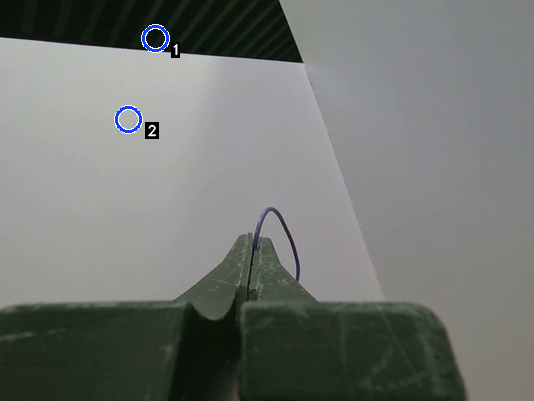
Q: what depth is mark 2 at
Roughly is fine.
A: around 0.40 m
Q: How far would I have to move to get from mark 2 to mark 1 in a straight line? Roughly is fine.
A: around 1.85 m
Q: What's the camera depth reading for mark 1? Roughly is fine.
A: around 1.94 m
